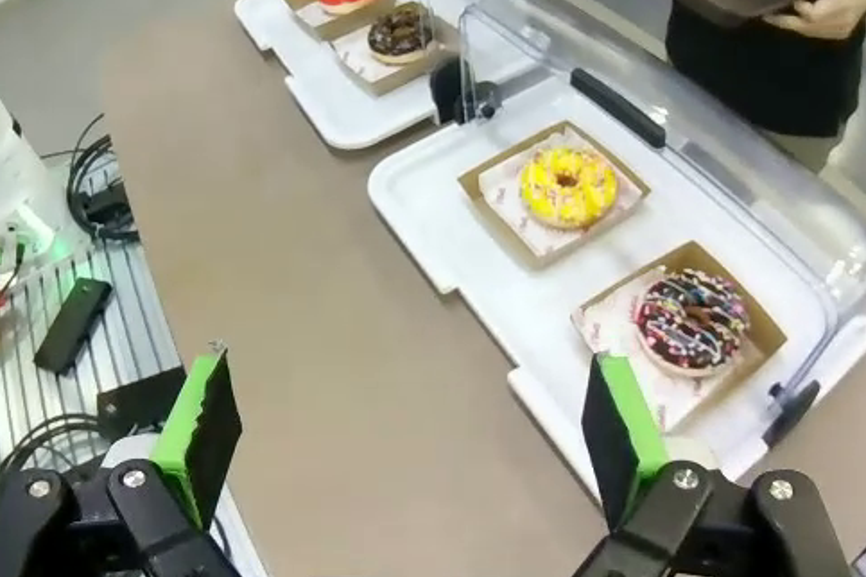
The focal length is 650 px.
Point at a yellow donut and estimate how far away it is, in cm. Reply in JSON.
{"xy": [567, 185], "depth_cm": 62.1}
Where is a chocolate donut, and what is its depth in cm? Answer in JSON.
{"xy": [691, 314], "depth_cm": 47.3}
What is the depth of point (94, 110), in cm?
255.3
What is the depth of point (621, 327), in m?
0.509
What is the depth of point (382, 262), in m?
0.627
